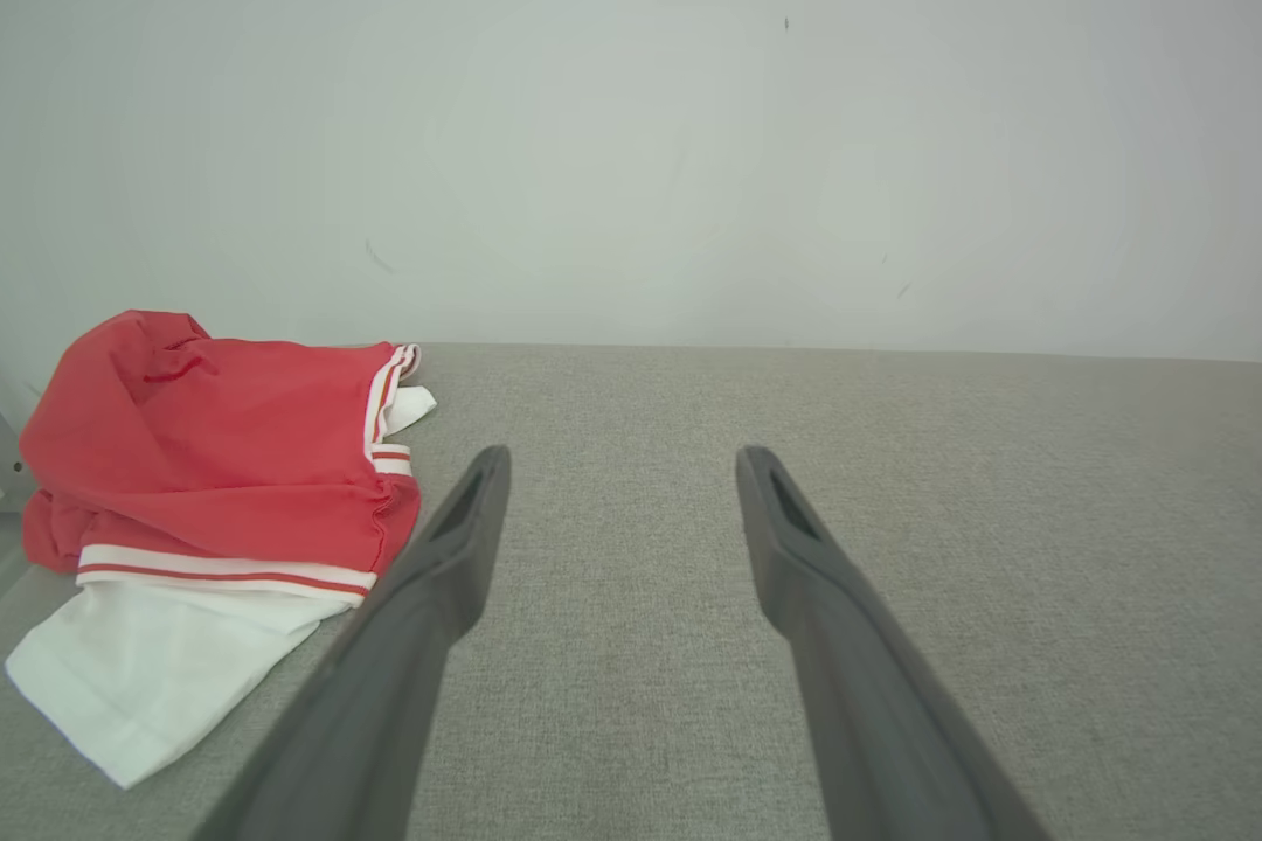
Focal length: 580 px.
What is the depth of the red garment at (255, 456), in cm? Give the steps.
Actual size: about 19.3 cm
Edges: (20, 440), (408, 468)
Size in the image = sqrt((408 - 20)^2 + (468 - 440)^2) = 389 px
Distance from the camera = focal length * actual size / size in the image = 580 * 19.3 / 389 = 28.8 cm
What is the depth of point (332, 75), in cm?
49.7
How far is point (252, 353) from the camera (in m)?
0.361
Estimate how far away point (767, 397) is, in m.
0.393
